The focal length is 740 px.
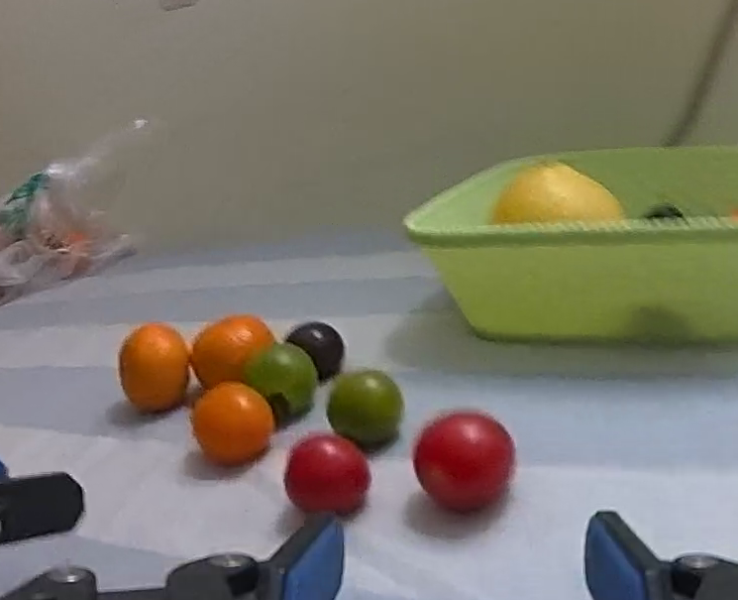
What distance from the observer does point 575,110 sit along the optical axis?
480 millimetres

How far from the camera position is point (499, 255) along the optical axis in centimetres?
28.1

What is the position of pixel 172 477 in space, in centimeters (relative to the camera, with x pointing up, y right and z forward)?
(-6.4, -7.4, 26.4)

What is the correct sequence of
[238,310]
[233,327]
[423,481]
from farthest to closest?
[238,310]
[233,327]
[423,481]

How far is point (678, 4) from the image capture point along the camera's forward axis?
42.5 cm

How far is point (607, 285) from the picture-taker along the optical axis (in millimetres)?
268

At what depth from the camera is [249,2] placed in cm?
53.4

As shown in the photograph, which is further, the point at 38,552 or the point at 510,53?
the point at 510,53

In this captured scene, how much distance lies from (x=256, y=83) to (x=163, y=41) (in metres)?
0.095

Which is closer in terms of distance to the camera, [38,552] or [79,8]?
[38,552]

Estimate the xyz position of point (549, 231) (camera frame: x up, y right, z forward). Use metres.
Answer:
(0.025, 0.065, 0.263)

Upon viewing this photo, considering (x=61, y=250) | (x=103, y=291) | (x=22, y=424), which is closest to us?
(x=22, y=424)

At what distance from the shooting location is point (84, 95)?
61.9cm

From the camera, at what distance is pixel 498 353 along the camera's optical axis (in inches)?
11.85

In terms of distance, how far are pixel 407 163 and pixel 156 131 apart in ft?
0.743

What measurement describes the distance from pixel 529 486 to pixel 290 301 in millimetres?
240

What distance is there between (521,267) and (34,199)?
0.506 metres

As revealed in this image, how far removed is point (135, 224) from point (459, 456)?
0.524 metres

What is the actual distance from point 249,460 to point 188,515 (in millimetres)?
33

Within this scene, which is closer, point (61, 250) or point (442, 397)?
point (442, 397)

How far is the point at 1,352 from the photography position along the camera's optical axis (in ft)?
1.526

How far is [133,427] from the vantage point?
1.022ft

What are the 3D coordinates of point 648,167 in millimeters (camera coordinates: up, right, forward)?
(78, 156, 394)
